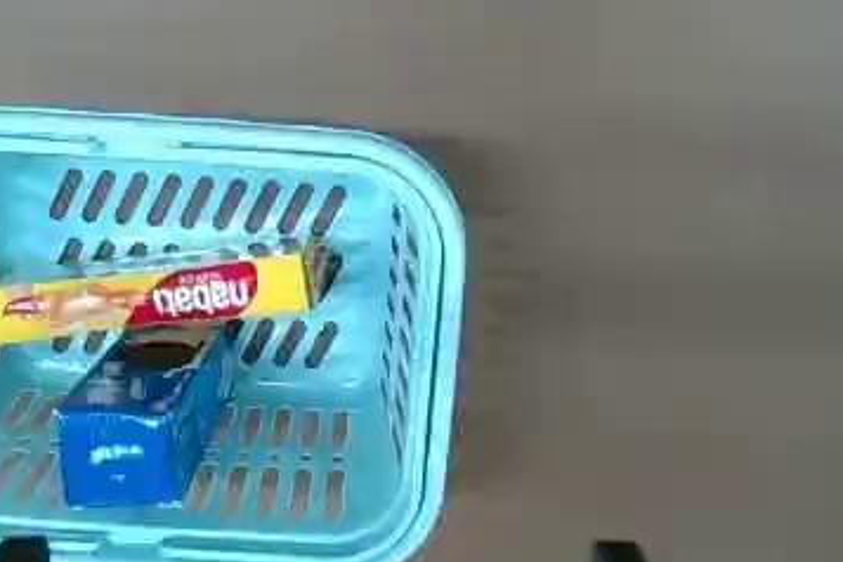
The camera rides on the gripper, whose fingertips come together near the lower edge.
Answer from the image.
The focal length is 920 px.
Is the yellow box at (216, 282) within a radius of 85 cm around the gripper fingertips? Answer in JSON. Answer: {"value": true}
